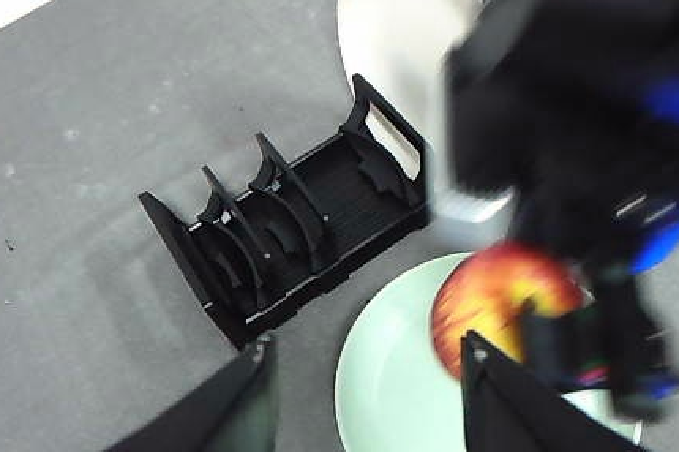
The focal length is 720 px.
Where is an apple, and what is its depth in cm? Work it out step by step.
Pixel: (507, 278)
Endpoints: (441, 359), (550, 256)
Size in the image = √((550 - 441)² + (359 - 256)²) = 150 px
Physical size ≈ 6.5 cm
Depth = focal length × physical size / size in the image = 720 × 6.5 / 150 = 31.2 cm
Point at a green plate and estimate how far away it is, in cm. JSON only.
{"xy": [398, 408], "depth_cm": 50.2}
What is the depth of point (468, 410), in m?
0.121
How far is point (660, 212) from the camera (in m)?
0.254
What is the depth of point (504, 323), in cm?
28.9
